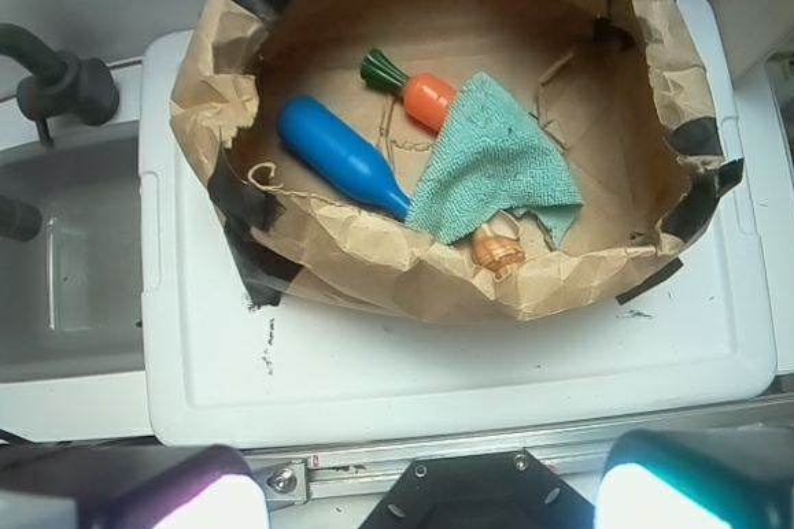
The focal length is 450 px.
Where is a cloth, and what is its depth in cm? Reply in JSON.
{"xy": [495, 171], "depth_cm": 27.7}
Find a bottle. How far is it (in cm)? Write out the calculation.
Position in the image: (340, 158)
Opposite edges: (283, 109), (408, 209)
Apparent span = sqrt((408 - 283)^2 + (209 - 109)^2) = 160 px
Actual span ≈ 10.4 cm
Depth = focal length * actual span / apparent span = 450 * 10.4 / 160 = 29.2 cm
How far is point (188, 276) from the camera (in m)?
0.300
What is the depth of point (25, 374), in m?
0.320
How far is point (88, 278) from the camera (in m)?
0.325
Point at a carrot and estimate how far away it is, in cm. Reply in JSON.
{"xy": [416, 93], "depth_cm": 29.5}
